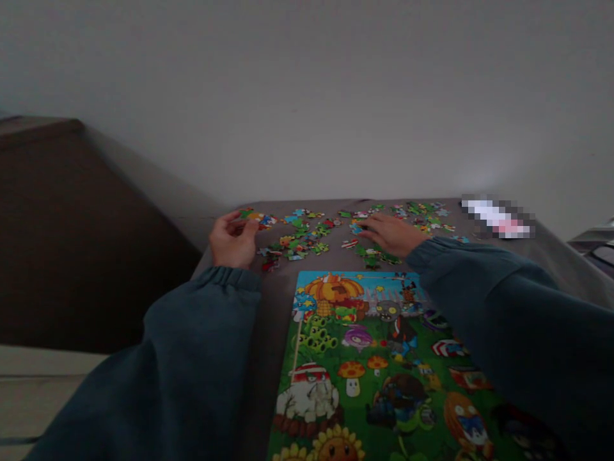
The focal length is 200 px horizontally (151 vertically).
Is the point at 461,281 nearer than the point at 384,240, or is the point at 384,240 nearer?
the point at 461,281

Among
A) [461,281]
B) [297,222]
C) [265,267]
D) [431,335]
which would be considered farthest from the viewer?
[297,222]

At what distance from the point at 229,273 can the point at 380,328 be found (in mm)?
219

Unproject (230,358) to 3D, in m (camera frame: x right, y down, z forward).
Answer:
(-0.072, 0.162, 0.207)

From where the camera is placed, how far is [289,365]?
23.8cm

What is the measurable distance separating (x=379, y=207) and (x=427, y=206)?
120 millimetres

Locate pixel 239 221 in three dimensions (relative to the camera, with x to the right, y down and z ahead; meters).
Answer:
(-0.110, -0.019, 0.364)

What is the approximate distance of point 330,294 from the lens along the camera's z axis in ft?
1.01

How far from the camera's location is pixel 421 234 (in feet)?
0.94

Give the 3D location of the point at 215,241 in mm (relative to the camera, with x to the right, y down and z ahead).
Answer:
(-128, 22, 317)

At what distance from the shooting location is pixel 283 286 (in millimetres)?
326

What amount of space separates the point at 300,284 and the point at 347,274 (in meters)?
0.08

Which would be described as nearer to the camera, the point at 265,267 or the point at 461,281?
the point at 461,281

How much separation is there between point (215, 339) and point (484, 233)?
52.0 cm

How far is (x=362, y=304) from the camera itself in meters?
0.29

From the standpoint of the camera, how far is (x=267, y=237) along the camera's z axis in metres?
0.42

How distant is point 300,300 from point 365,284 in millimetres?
104

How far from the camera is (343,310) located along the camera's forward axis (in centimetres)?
28.3

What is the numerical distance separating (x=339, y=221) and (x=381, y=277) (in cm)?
18.3

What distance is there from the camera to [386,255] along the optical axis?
1.182 feet

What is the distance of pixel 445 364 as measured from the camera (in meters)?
0.22

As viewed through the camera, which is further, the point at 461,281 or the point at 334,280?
the point at 334,280

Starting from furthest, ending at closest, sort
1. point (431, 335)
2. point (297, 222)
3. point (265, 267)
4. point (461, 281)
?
point (297, 222)
point (265, 267)
point (431, 335)
point (461, 281)
